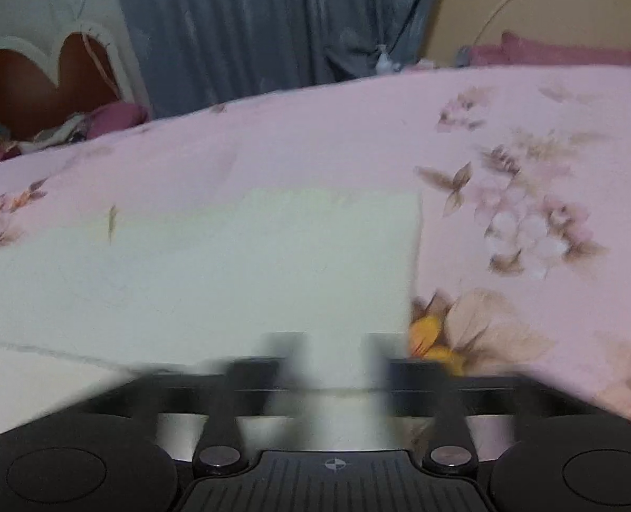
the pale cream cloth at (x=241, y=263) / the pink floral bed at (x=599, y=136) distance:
37.1 cm
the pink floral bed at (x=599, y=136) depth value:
31.2 cm
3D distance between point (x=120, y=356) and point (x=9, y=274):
22.8 cm
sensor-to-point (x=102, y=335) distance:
25.3 cm
